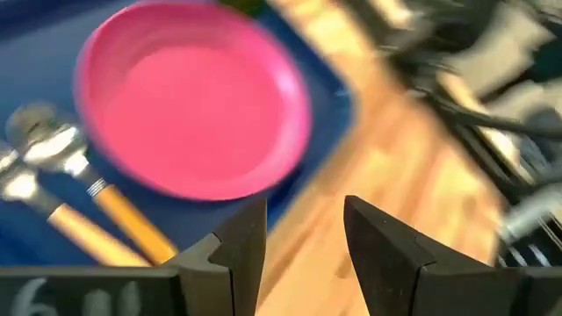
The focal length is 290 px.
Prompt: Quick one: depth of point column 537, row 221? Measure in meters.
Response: Approx. 0.621 m.

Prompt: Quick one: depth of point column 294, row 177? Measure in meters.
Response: Approx. 0.374 m.

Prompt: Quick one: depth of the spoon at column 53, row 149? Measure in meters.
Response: Approx. 0.263 m.

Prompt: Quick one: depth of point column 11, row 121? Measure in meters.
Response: Approx. 0.256 m.

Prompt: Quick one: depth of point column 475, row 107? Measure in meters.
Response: Approx. 0.674 m.

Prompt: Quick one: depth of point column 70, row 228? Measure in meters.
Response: Approx. 0.244 m.

